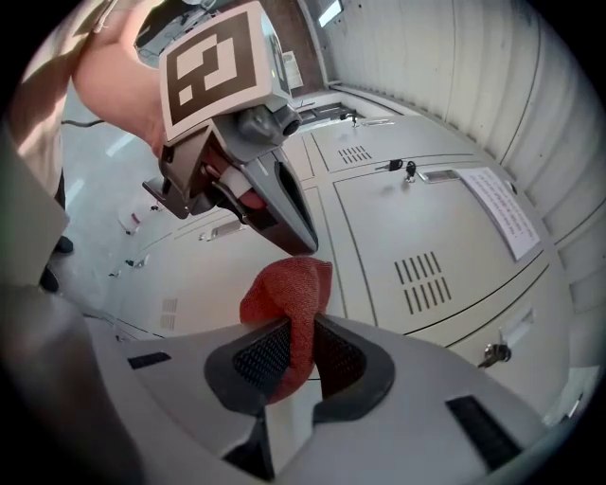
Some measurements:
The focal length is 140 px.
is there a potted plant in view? no, there isn't one.
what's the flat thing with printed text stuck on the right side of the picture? it's a white sheet of paper with printing on it.
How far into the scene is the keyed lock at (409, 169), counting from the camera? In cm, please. 19.7 centimeters
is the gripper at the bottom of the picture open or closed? it's partly closed, with its fingers pinching a red cloth-like thing.
